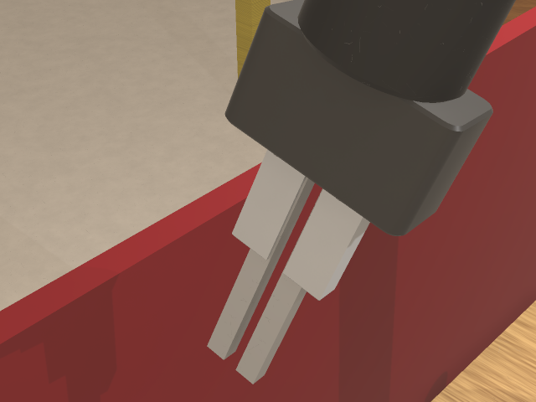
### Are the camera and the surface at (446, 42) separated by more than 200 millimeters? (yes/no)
yes

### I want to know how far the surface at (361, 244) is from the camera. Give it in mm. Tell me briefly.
The distance from the camera to the surface at (361, 244) is 624 millimeters.

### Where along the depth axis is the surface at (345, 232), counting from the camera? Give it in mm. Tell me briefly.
The camera is separated from the surface at (345, 232) by 374 millimeters.

